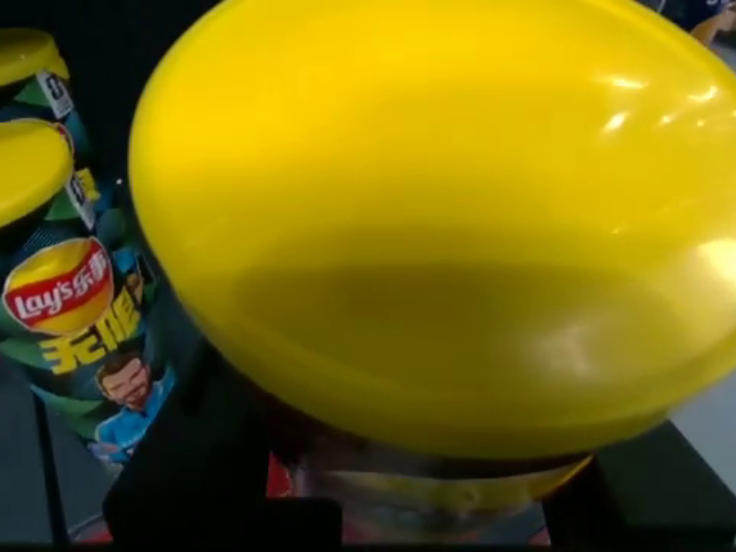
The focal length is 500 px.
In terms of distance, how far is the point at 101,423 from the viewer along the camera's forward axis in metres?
0.24

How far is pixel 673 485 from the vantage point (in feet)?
0.27

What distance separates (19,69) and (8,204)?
143 millimetres

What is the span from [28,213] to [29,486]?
0.22 meters

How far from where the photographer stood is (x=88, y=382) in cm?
22.1

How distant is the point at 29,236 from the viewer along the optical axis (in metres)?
0.17

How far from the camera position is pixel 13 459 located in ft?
1.03

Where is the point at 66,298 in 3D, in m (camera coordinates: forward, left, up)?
(0.193, 0.119, -0.009)

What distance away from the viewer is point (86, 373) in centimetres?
21.8

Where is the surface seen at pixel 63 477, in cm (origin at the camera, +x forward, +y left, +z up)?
(30.4, 19.0, -12.6)

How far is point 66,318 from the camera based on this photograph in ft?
0.65

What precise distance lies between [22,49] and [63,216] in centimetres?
15.2

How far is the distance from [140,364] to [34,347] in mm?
49

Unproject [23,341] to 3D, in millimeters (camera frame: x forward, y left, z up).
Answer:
(197, 139, -26)

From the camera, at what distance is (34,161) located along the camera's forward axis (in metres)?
0.18

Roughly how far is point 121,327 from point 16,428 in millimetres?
187

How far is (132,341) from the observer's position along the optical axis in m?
0.23
